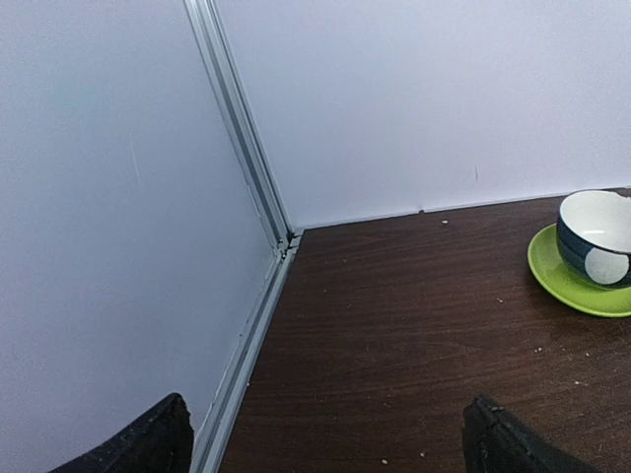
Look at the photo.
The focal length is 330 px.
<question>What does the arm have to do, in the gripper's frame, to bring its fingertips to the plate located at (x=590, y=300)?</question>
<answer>0.241 meters to the right, 0.054 meters down, 0.132 meters forward</answer>
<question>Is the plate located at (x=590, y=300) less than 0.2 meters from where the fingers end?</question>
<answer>Nope</answer>
